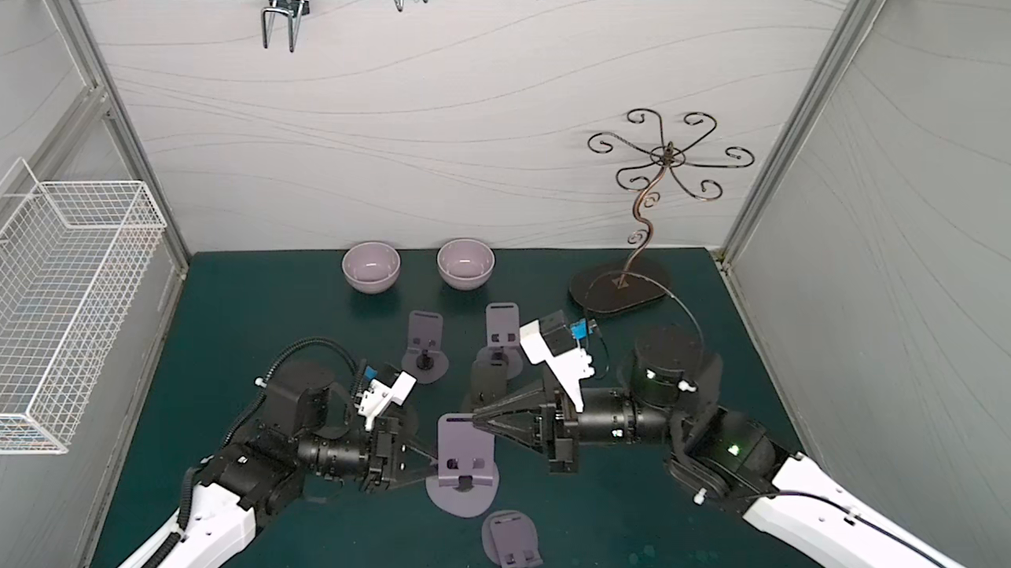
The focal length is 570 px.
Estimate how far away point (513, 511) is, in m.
0.888
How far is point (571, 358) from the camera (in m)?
0.539
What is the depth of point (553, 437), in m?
0.569
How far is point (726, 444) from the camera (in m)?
0.510
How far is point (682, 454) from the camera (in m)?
0.515
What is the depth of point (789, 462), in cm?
49.5
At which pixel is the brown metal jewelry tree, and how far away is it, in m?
(601, 289), 1.169 m
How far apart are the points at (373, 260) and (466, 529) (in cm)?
55.5
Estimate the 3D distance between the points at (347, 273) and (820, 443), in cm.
91.3
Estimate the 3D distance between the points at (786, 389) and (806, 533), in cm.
72.2
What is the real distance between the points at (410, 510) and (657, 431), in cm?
28.6
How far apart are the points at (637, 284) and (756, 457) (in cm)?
69.5
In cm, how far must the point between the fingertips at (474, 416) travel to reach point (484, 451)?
4.2
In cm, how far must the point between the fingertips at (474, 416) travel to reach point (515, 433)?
4.5
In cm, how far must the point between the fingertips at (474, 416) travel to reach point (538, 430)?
6.6
